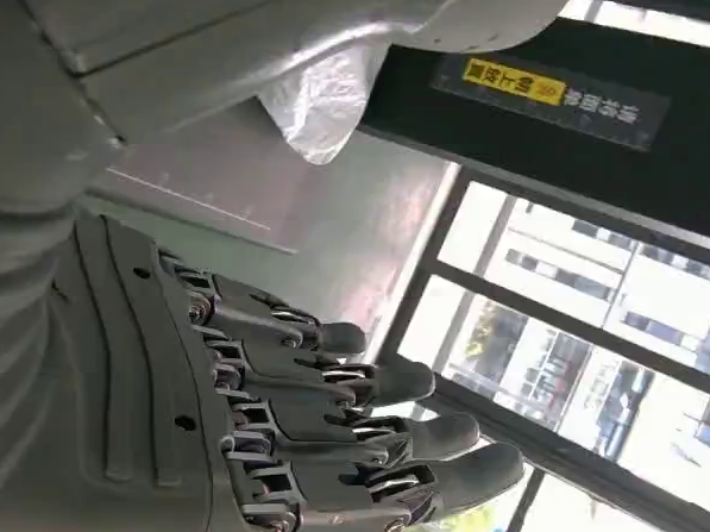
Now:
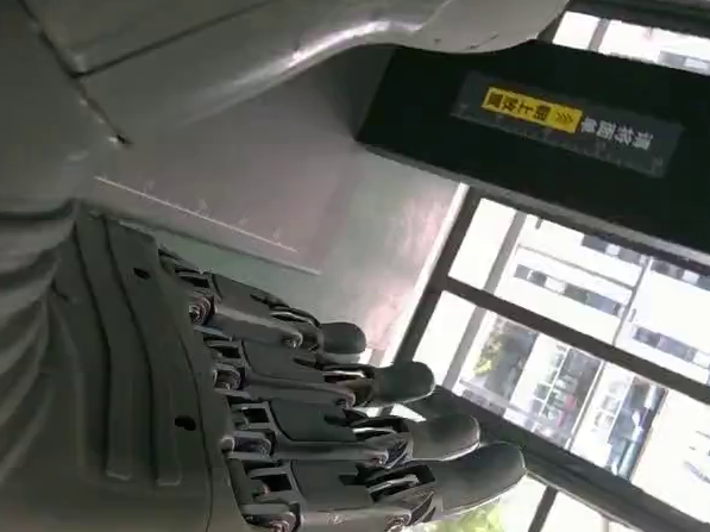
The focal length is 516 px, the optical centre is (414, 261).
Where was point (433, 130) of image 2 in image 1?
[413, 104]
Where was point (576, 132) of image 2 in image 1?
[559, 105]
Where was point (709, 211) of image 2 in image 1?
[696, 188]
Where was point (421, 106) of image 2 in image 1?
[401, 79]
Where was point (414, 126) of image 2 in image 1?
[394, 100]
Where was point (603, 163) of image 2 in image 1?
[589, 138]
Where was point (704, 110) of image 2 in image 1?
[693, 82]
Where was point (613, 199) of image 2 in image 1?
[598, 175]
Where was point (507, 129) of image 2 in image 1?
[488, 102]
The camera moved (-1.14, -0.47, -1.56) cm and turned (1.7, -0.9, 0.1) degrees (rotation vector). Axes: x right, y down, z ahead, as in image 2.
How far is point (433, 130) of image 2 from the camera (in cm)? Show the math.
In image 1: (413, 104)
Lens distortion: small
Corrected for the turn = (413, 104) rotated by (-1.7, 0.9, -0.1) degrees = (421, 121)
Disparity in x = 421 - 433 = -12 px
Pixels from centre = 421 - 414 = 7 px
Depth = (focal length * move right - pixels from centre * move ahead) / disparity = (516 * (-1.14) - 7 * (-1.56)) / (-12) = (-588.24 - (-10.92)) / (-12) = -577.32 / (-12) = 48.1 cm
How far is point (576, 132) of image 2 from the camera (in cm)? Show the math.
In image 1: (559, 105)
Lens distortion: small
Corrected for the turn = (559, 105) rotated by (-1.7, 0.9, -0.1) degrees = (566, 121)
Disparity in y = 121 - 132 = -11 px
Pixels from centre = 121 - 261 = -140 px
Depth = (focal length * move down - pixels from centre * move ahead) / disparity = (516 * (-0.47) - (-140) * (-1.56)) / (-11) = (-242.52 - 218.4) / (-11) = -460.92 / (-11) = 41.9 cm
